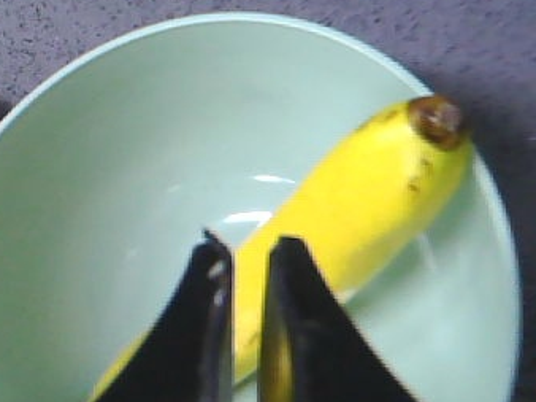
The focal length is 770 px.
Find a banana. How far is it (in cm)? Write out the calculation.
Pixel: (387, 178)
Endpoints: (297, 190), (374, 274)
Size in the image = √((374 - 297)² + (274 - 190)²) = 114 px
Actual size ≈ 3.6 cm
Distance from the camera = focal length · actual size / size in the image = 770 · 3.6 / 114 = 24.3 cm
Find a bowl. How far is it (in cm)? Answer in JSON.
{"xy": [187, 126], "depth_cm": 32.2}
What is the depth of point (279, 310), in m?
0.09
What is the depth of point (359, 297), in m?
0.28
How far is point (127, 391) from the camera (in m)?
0.08
